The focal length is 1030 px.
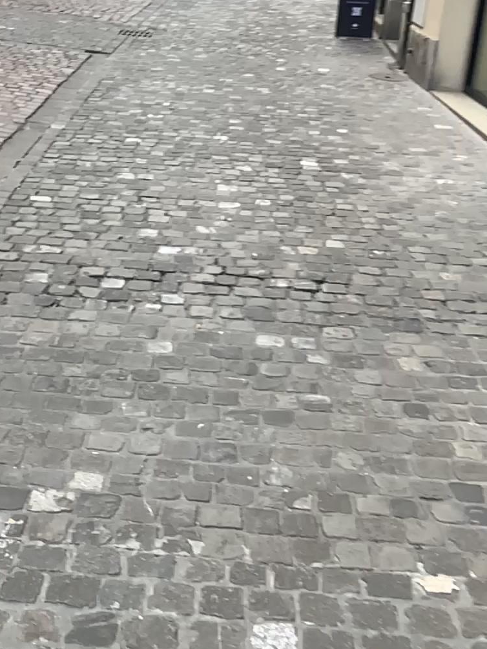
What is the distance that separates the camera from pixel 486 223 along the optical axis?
4.91 m

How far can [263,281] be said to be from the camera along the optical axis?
390 centimetres

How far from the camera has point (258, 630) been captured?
2.09 metres

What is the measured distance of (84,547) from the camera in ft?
7.52

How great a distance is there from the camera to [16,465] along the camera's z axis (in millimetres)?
2574

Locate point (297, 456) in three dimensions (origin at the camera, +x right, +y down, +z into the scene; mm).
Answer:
(137, 337, 2740)

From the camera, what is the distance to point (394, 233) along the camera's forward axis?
181 inches

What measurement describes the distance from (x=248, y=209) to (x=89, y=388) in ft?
6.33

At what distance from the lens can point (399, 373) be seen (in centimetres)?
325

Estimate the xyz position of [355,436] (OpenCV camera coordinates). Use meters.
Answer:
(0.30, 0.30, 2.86)

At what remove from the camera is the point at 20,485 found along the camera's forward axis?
2496 mm

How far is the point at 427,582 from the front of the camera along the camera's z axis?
7.52 ft

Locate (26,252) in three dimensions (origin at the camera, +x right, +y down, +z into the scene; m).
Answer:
(-0.85, -0.28, 3.97)
